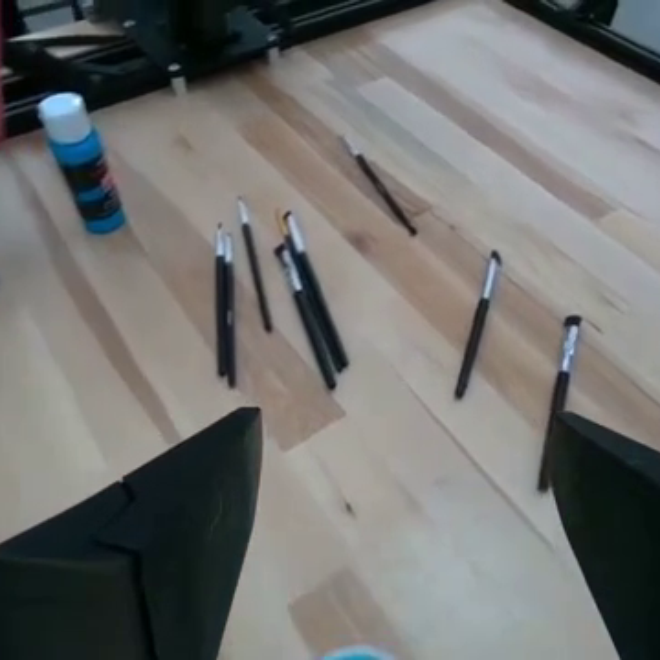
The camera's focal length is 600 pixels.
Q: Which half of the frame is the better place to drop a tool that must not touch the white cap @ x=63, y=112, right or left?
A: Right.
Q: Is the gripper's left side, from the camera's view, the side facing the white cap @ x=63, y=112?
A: Yes.
